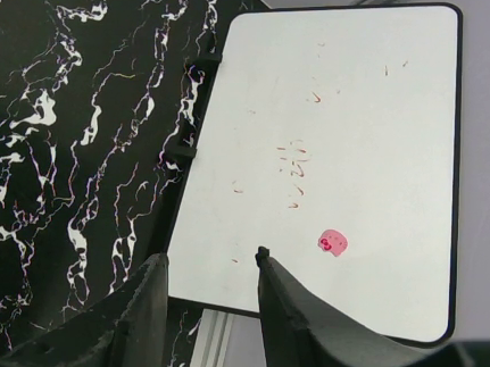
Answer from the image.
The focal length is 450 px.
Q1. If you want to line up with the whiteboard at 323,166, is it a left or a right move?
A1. Right

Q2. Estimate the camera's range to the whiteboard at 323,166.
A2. 49.8 centimeters

